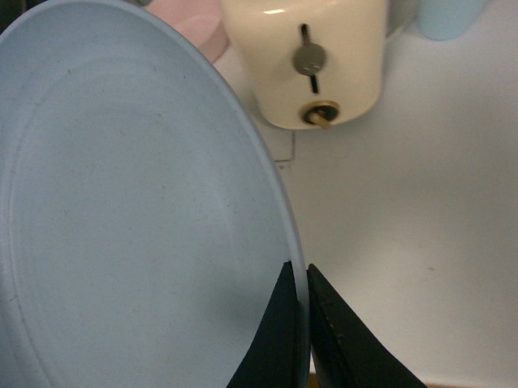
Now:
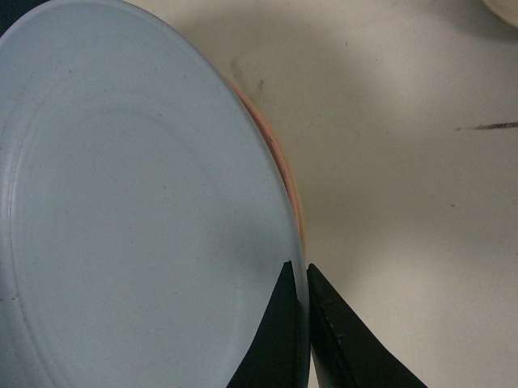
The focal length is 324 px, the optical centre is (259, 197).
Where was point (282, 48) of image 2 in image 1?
hidden
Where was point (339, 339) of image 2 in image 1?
on the gripper
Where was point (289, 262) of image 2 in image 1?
on the gripper
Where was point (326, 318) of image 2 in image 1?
on the gripper
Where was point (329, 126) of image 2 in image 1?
hidden
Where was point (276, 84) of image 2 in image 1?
hidden
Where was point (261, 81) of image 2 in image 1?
hidden
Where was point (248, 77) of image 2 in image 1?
hidden
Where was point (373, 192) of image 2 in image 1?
hidden
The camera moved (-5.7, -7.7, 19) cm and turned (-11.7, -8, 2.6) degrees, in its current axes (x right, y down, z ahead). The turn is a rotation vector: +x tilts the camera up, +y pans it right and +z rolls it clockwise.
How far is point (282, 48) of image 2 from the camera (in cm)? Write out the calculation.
In image 1: hidden, so can't triangulate
Estimated depth ≈ 19.3 cm
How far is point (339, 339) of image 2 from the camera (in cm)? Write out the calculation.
In image 1: it moves with the camera, so can't triangulate
Estimated depth ≈ 6.8 cm
